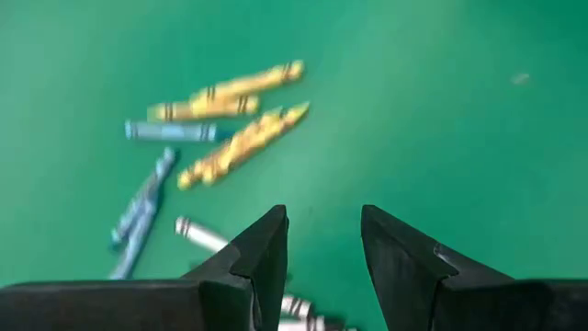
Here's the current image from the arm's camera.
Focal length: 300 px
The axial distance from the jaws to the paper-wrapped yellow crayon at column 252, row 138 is 4.7 inches.
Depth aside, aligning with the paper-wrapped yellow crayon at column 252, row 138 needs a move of 1.7 inches left and 0.0 inches up.
